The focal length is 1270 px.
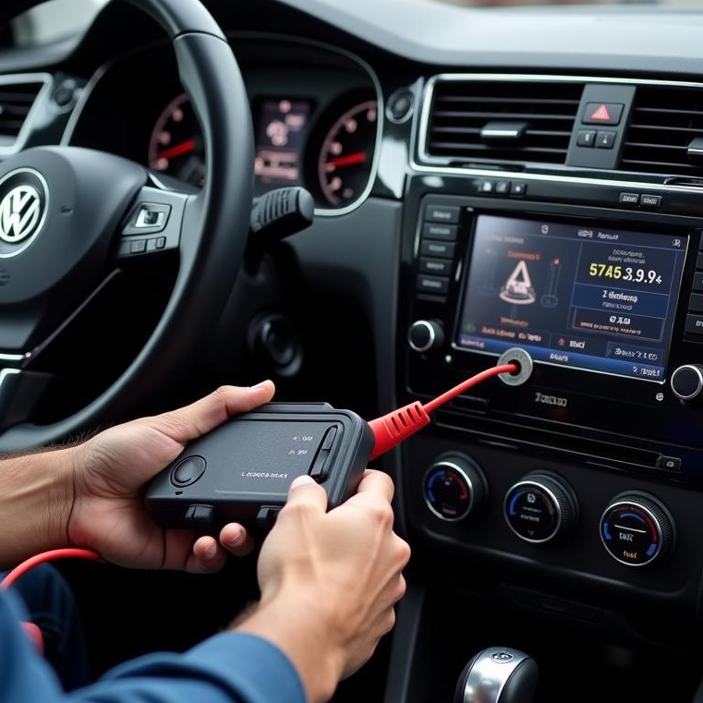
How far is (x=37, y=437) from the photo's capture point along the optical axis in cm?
155

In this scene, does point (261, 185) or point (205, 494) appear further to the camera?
point (261, 185)

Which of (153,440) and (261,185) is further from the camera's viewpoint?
(261,185)

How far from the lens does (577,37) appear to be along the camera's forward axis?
1756 mm

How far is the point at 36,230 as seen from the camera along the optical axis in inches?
64.6

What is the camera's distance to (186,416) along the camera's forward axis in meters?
1.34

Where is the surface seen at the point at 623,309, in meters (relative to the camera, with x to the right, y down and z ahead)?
(0.34, -0.05, 1.58)

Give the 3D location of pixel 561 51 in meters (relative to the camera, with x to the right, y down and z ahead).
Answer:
(0.28, -0.41, 1.73)

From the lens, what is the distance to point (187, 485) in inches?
50.4

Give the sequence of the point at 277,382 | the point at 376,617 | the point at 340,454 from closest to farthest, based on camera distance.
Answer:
1. the point at 376,617
2. the point at 340,454
3. the point at 277,382

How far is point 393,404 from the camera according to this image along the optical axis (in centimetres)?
185

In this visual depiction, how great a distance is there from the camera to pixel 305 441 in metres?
1.27

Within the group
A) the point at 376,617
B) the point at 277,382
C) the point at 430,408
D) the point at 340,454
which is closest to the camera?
the point at 376,617

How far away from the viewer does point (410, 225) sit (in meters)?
1.81

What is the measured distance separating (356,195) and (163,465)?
78 cm

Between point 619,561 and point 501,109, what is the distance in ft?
2.09

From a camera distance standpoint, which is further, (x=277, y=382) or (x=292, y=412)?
(x=277, y=382)

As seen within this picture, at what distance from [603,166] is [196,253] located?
0.53m

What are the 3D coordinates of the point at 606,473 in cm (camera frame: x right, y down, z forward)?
(33, 16, 164)

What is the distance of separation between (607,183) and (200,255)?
0.52 m

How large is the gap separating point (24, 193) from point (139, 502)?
0.54 metres

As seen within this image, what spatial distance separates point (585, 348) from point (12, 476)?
72 cm

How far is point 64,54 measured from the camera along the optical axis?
6.92 ft
